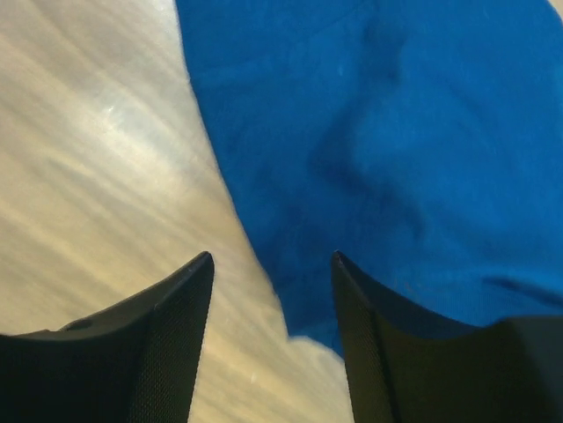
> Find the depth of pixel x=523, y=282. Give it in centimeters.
Somewhere near 19.5 cm.
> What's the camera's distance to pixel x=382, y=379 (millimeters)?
Approximately 72 mm.
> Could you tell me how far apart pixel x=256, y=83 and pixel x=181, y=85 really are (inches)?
approx 1.4 in
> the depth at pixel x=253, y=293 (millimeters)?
Estimated at 202 mm.
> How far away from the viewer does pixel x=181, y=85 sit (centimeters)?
The camera is 16.7 cm from pixel x=181, y=85.
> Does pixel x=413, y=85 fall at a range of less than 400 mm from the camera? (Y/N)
Y
